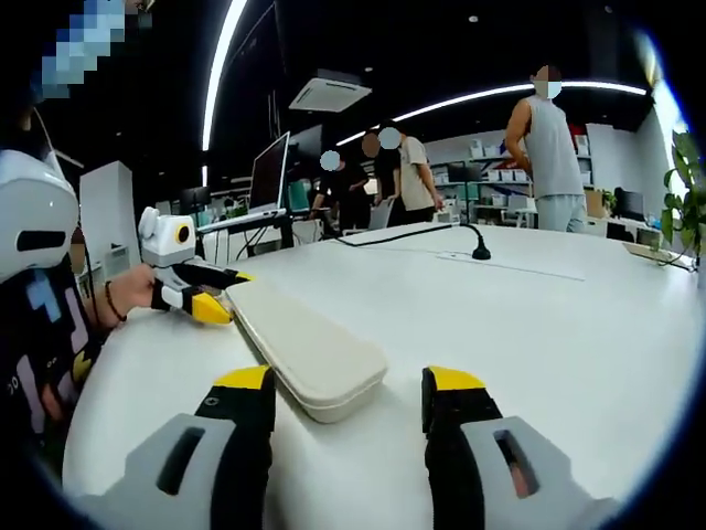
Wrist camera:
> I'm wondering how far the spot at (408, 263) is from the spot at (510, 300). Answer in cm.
That's roughly 21.8 centimetres.
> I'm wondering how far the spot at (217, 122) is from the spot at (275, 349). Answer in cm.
That's roughly 420.6 centimetres.
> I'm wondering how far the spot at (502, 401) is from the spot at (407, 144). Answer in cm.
That's roughly 193.8 centimetres.
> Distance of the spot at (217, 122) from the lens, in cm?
It's 283.9 centimetres away.
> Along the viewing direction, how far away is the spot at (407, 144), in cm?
Looks like 167.3 centimetres.
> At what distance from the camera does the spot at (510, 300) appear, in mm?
211 millimetres or so.
